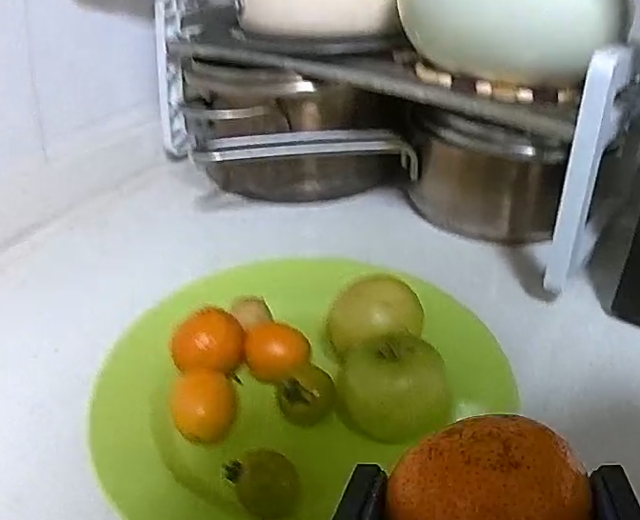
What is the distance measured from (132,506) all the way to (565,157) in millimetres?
333

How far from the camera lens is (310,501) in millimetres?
245

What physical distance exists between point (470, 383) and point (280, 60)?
0.268 m

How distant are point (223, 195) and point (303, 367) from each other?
0.260m

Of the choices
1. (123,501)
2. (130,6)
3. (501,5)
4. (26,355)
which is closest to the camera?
(123,501)

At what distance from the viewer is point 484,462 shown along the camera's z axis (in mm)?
94

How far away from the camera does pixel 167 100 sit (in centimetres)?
52.7

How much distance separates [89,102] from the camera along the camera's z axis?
0.500 meters

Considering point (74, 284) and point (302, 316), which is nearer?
point (302, 316)

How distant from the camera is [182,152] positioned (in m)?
0.566

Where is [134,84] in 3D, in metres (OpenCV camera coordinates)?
(-0.185, -0.167, 0.529)

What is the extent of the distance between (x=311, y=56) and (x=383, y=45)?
0.169 feet

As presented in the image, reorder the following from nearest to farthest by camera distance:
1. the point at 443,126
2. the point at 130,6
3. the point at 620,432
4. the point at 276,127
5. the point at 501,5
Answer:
the point at 620,432 → the point at 501,5 → the point at 443,126 → the point at 276,127 → the point at 130,6

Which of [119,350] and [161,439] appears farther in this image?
[119,350]

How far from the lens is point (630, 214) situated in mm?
462

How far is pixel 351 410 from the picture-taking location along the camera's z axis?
26.0cm

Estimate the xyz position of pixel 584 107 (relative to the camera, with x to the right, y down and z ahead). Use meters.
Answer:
(0.136, -0.085, 0.283)

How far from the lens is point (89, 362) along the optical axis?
0.340 m

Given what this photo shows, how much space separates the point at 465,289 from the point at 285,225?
154mm

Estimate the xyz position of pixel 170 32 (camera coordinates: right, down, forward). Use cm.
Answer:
(-14.6, -20.5, 49.8)

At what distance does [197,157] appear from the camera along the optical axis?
0.408 m

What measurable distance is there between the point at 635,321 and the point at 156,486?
0.301 metres

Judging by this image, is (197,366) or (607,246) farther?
(607,246)
